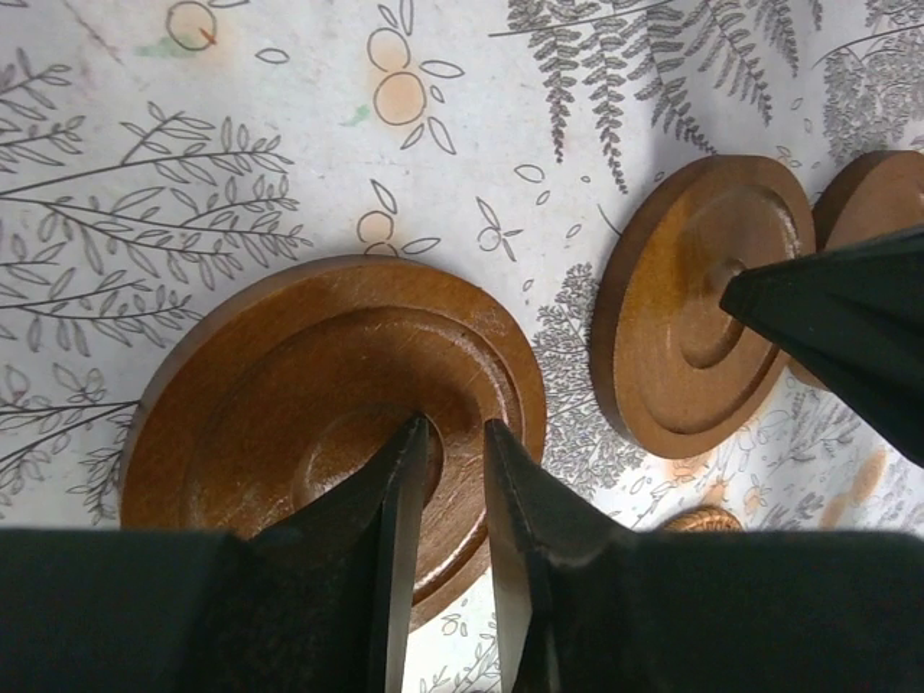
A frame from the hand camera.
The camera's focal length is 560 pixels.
1. The dark wooden coaster at (874,198) is on the left or the right of the end effector?
A) left
B) right
B)
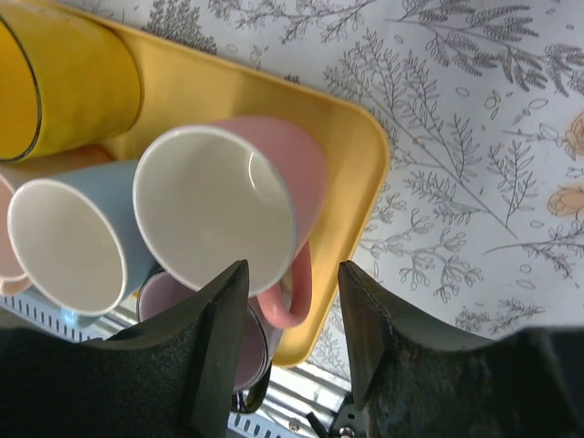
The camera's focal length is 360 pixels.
2. The light-blue cup at (76,237) is on the left or the right of the end effector?
A) left
B) right
A)
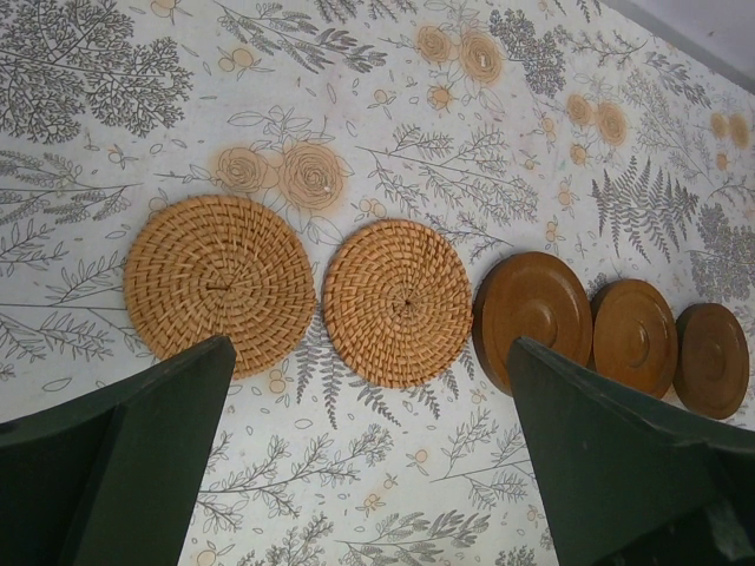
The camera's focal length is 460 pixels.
3. The dark wooden coaster at (531,295) is on the left or the right of the end effector?
A) left
B) right
B)
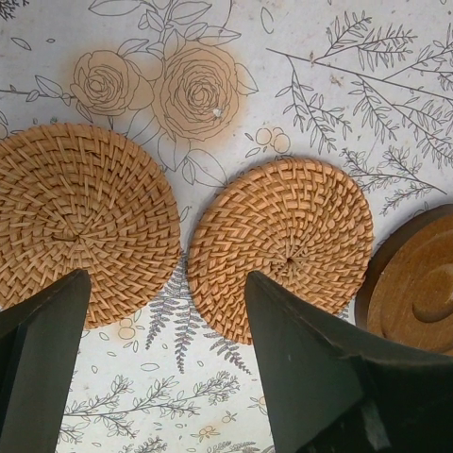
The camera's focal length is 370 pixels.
4. The woven coaster at (64,197) is on the left or the right of the end effector?
A) right
B) left
B)
